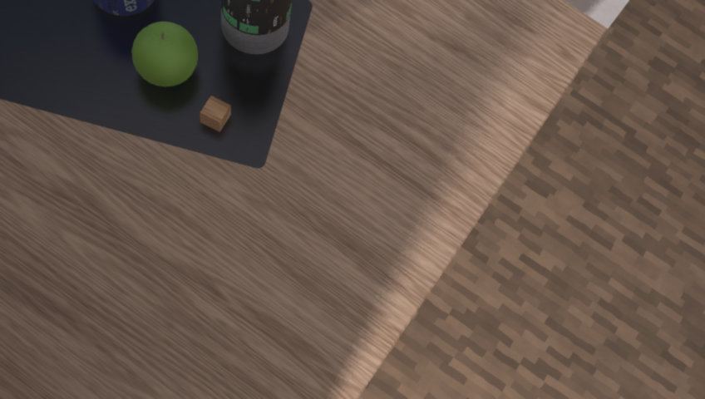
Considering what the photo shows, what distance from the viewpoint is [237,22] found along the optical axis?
916 mm

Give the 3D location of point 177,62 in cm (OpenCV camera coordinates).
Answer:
(-18.0, -14.1, 89.1)

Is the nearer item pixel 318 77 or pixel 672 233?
pixel 318 77

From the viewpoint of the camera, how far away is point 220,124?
91.3cm

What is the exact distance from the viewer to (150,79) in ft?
2.962

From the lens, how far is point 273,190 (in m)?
0.911

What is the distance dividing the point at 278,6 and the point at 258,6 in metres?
0.023

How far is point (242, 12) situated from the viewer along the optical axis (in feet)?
2.929

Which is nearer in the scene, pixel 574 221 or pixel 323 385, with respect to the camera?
pixel 323 385

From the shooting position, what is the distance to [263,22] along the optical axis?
2.981 ft

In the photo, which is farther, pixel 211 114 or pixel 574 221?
pixel 574 221

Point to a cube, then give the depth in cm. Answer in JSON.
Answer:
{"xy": [214, 113], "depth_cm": 90.8}

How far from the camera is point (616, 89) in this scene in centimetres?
177.7

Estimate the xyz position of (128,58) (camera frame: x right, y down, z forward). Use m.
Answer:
(-0.244, -0.154, 0.943)

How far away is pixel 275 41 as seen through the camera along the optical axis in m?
0.956

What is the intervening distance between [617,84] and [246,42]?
106.8 centimetres

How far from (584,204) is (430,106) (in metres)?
0.796

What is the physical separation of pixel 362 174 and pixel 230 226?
0.499 feet
